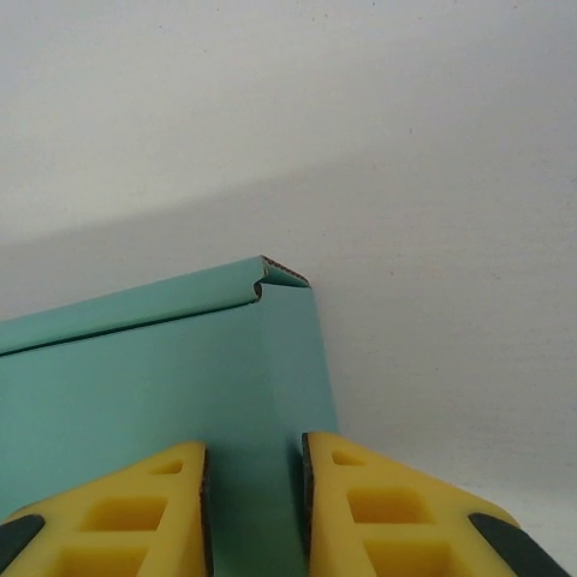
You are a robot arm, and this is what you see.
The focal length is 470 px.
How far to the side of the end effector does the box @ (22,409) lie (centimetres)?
5.2 centimetres left.
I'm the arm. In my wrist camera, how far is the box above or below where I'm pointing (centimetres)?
0.3 centimetres up.
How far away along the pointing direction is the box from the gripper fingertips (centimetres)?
1.3 centimetres.
